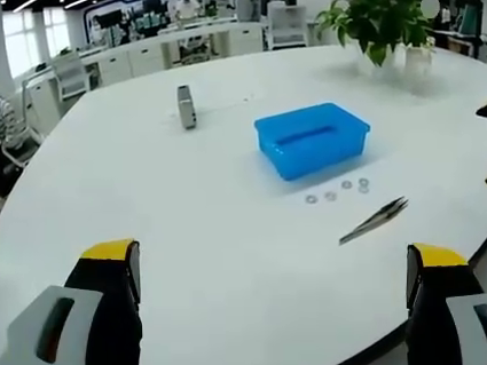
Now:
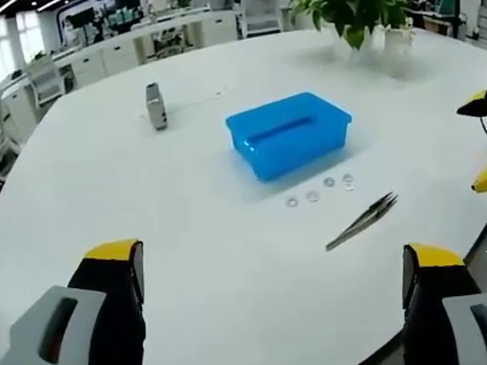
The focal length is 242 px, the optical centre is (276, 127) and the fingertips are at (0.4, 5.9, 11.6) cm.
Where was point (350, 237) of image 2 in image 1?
[362, 234]
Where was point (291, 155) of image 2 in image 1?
[313, 157]
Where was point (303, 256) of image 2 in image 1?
[316, 251]
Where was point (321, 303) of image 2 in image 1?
[330, 293]
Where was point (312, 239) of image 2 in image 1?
[326, 235]
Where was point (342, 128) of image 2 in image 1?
[360, 137]
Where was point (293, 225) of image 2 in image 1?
[310, 222]
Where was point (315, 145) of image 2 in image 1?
[335, 151]
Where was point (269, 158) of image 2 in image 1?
[293, 160]
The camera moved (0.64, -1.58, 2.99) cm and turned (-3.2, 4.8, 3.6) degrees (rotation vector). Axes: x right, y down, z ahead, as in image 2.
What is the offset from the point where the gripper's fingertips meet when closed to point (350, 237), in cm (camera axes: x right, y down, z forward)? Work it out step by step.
In image 1: (362, 234)
Lens distortion: noticeable, but triangulation still works here
With the camera's turn undone = (362, 234) rotated by (3.2, -4.8, -3.6) degrees = (344, 211)
Disparity in y = 211 - 237 = -26 px
Pixels from centre = 211 - 127 = 84 px
Depth = (focal length · move down - pixels from centre · move ahead) / disparity = (242 · (-1.58) - 84 · 2.99) / (-26) = (-382.36 - 251.16) / (-26) = -633.52 / (-26) = 24.4 cm
Right of the camera ≈ 8.3 cm
Down from the camera ≈ 12.4 cm
From the fingertips = (right, down, depth) - fingertips = (8.3, 12.4, 24.4) - (0.4, 5.9, 11.6) = (7.9, 6.5, 12.8) cm
Between the fingers? no
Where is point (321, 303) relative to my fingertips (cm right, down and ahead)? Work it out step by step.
In image 1: (330, 293)
Lens distortion: too large to triangulate
Estimated depth ≈ 18.3 cm
Right of the camera ≈ 4.3 cm
Down from the camera ≈ 16.8 cm
From the fingertips = (right, down, depth) - fingertips = (4.3, 16.8, 18.3) - (0.4, 5.9, 11.6) = (3.9, 10.9, 6.7) cm
Between the fingers? no
